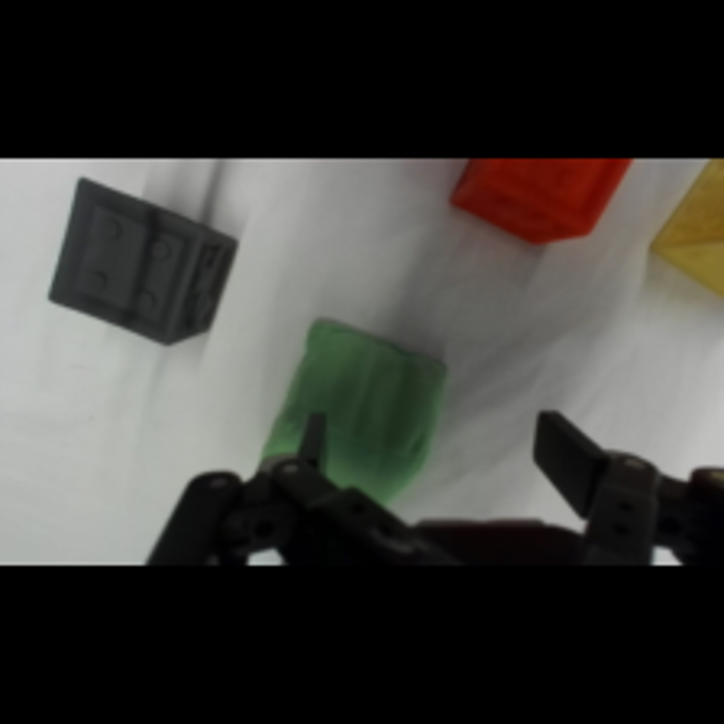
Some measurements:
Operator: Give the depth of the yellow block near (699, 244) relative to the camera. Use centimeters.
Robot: 19.0
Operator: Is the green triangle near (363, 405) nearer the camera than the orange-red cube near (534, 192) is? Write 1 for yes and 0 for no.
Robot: 0
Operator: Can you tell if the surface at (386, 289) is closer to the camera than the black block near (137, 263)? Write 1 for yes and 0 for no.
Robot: 0
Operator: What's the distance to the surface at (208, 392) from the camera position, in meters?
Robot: 0.233
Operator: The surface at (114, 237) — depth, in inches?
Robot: 6.7
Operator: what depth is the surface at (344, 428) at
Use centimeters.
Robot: 19.4
